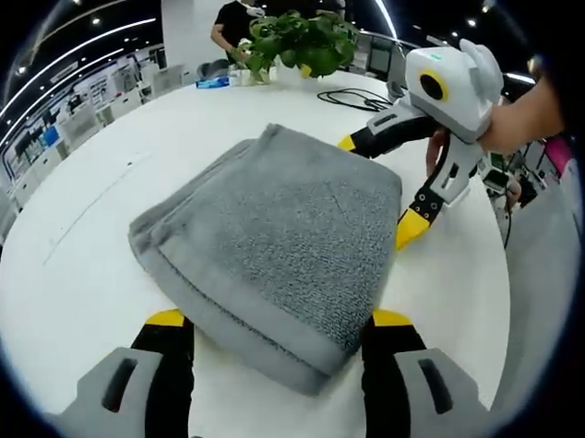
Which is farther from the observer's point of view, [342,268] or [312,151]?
[312,151]

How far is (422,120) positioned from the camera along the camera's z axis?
142 mm

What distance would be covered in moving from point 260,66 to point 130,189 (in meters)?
0.476

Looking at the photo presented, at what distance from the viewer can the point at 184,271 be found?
100 millimetres

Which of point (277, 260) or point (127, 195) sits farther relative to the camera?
point (127, 195)

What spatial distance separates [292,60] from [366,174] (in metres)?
0.464

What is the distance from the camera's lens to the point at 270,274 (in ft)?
0.341

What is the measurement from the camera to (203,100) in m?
0.462

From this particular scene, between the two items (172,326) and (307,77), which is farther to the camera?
(307,77)

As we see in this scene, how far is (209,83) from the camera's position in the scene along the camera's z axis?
0.577 meters

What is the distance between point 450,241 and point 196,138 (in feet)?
1.273

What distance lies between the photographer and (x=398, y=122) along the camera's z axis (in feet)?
0.516

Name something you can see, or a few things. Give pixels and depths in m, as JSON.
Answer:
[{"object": "folded grey towel", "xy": [274, 247], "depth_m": 0.114}]

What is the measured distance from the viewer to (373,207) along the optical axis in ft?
0.448

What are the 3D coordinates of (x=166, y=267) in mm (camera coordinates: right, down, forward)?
(-79, 31, 102)

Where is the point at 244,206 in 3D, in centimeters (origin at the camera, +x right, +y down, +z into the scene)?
(-3.2, -0.9, 13.1)

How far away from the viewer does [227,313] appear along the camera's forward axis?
90 millimetres

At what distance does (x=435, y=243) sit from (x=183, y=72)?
9.521 ft
